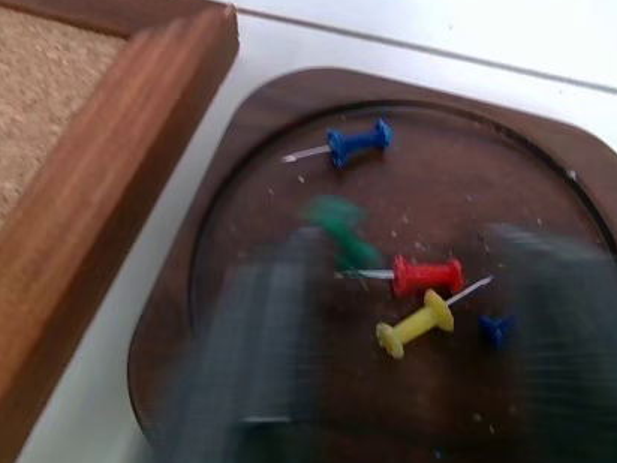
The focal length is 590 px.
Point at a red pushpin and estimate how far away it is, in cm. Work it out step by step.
Pixel: (409, 279)
Endpoints: (361, 275), (462, 275)
Apparent size = 462 - 361 = 101 px
True size ~ 2.1 cm
Distance from the camera = focal length * true size / apparent size = 590 * 2.1 / 101 = 12.3 cm
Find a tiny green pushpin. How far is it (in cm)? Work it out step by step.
Pixel: (336, 215)
Endpoints: (324, 197), (367, 267)
Apparent size = sqrt((367 - 324)**2 + (267 - 197)**2) = 82 px
True size ~ 1.8 cm
Distance from the camera = focal length * true size / apparent size = 590 * 1.8 / 82 = 13.0 cm
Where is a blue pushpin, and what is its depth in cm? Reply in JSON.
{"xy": [339, 147], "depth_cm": 13.3}
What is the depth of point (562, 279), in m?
0.076
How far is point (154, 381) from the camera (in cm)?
10.3
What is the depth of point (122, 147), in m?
0.125
